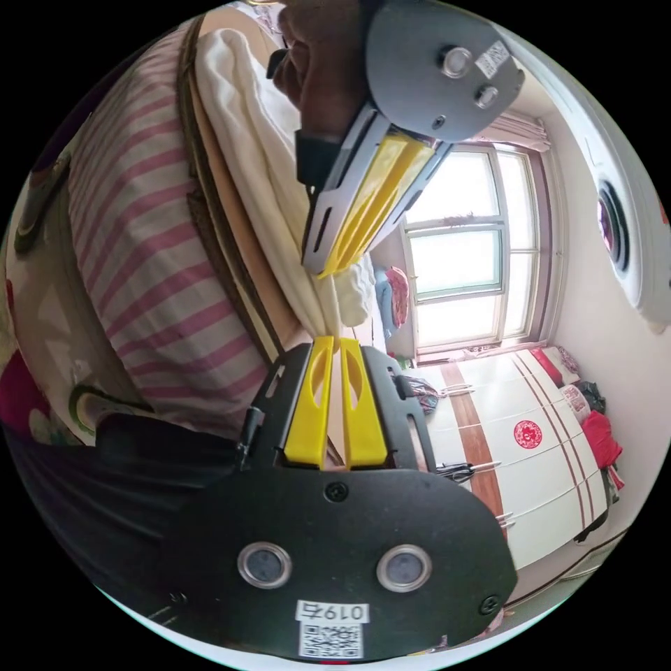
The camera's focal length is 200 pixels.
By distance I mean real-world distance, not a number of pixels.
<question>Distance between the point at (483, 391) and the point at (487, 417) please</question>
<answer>0.44 metres</answer>
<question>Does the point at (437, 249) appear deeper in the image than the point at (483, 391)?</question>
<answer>yes</answer>
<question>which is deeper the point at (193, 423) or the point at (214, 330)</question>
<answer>the point at (193, 423)</answer>
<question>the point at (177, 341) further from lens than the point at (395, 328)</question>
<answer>no</answer>
